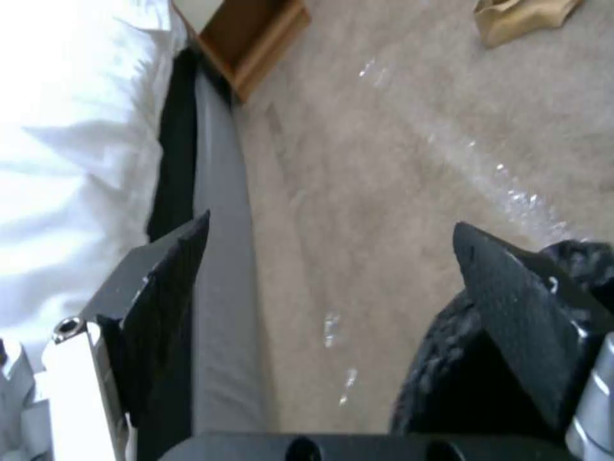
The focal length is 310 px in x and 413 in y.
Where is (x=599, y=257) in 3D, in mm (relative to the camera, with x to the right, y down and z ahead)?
(166, 13, 176)

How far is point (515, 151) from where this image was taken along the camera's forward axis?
53.5 cm

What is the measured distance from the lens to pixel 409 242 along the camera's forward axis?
1.937 feet

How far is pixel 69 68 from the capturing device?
0.578 m

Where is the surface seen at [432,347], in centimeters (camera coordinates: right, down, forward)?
(8.8, 6.3, 21.8)

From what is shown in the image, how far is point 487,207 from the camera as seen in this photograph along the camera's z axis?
0.524 metres

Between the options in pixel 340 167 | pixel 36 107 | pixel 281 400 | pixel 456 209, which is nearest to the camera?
pixel 36 107

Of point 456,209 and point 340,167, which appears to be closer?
point 456,209

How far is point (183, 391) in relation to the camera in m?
0.471

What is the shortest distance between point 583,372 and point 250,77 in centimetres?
143.1

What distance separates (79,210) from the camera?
406 millimetres

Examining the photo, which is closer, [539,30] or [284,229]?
[539,30]

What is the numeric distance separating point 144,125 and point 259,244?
14.53 inches

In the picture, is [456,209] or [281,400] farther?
[281,400]

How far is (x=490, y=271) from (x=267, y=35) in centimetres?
143.9

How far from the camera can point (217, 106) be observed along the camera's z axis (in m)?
1.206

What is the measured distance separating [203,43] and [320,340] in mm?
1052

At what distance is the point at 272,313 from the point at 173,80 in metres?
0.761

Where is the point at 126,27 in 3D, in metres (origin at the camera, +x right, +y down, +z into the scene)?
(-0.504, -0.422, 0.868)

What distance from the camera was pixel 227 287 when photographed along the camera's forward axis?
68.5 cm

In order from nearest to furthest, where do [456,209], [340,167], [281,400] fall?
[456,209], [281,400], [340,167]

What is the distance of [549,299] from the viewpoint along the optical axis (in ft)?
0.272

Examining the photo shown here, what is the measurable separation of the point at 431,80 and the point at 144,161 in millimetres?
640
